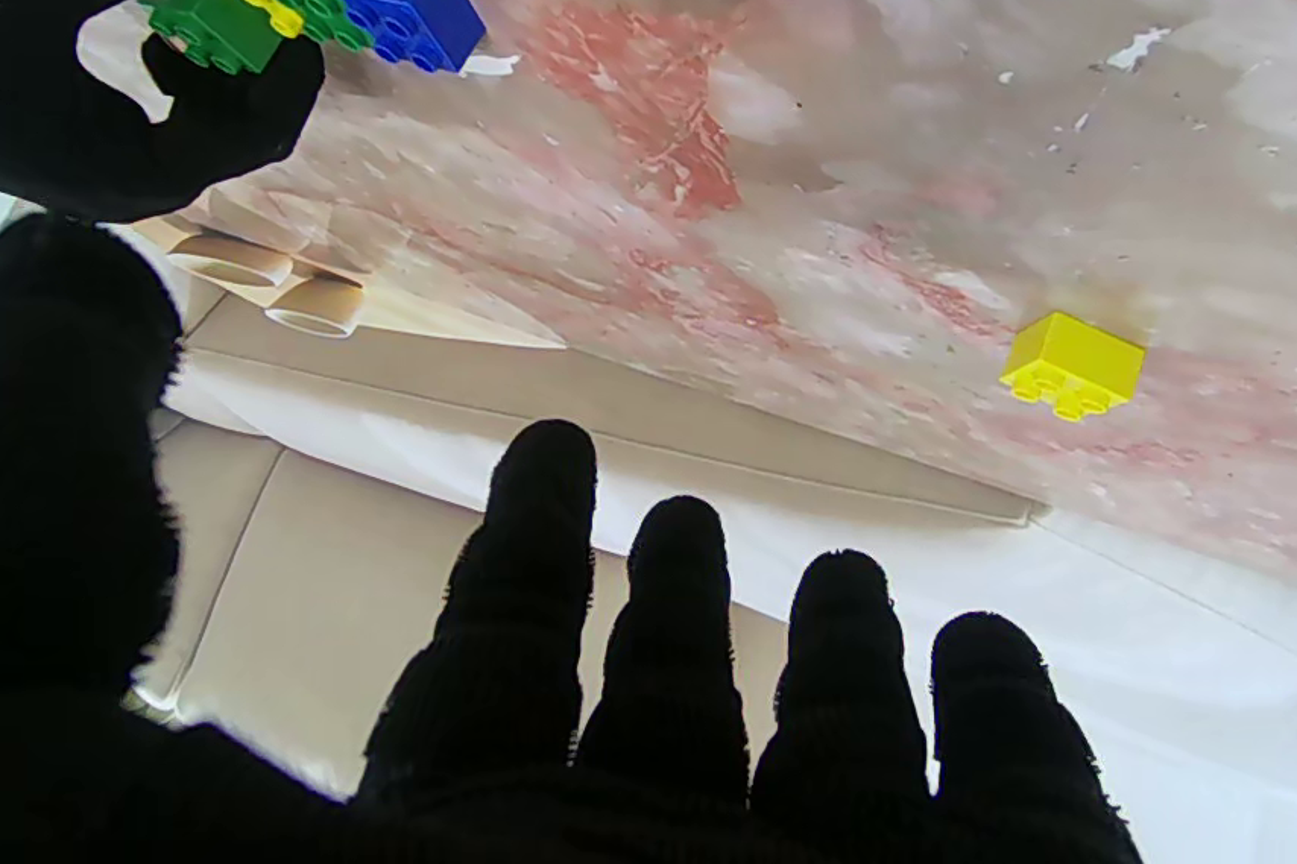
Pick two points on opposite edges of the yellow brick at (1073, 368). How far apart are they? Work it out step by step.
True span ≈ 3.3 cm
Opposite edges: (1054, 411), (1092, 326)
Span in pixels = √((1092 − 1054)² + (411 − 326)²) = 93 px
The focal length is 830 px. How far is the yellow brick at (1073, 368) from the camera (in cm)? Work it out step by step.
Depth = focal length × true span / span in pixels = 830 × 3.3 / 93 = 29.5 cm
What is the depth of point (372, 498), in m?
0.658
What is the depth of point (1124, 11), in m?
0.161
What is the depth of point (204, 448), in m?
0.767
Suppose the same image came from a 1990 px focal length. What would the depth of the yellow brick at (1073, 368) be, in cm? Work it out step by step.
Depth = focal length × true span / span in pixels = 1990 × 3.3 / 93 = 70.6 cm
